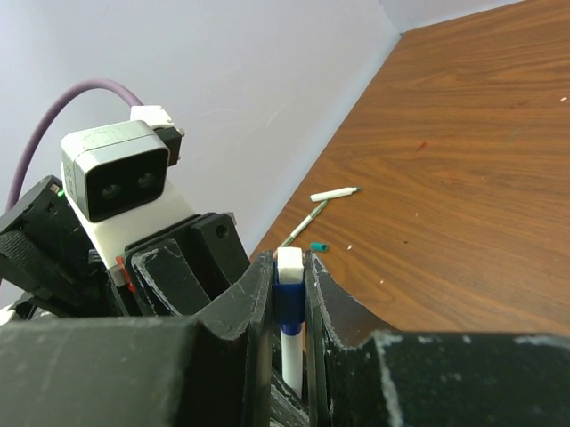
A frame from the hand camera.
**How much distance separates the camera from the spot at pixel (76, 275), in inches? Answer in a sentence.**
The depth of the spot at pixel (76, 275) is 8.7 inches.

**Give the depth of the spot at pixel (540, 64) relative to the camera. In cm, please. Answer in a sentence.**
The spot at pixel (540, 64) is at a depth of 46.3 centimeters.

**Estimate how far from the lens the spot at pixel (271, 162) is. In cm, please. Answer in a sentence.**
From where the picture was taken, the spot at pixel (271, 162) is about 71.1 centimeters away.

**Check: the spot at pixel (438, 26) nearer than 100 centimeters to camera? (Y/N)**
Y.

